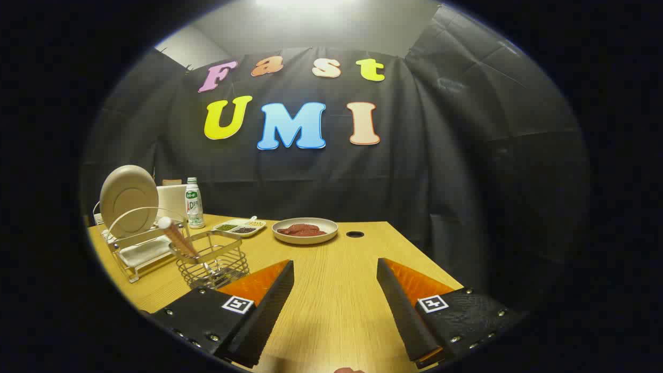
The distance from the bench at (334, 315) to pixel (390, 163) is 82.5 cm.
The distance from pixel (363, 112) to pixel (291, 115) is 38.5 cm.
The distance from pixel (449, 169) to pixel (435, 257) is 49.1 cm.
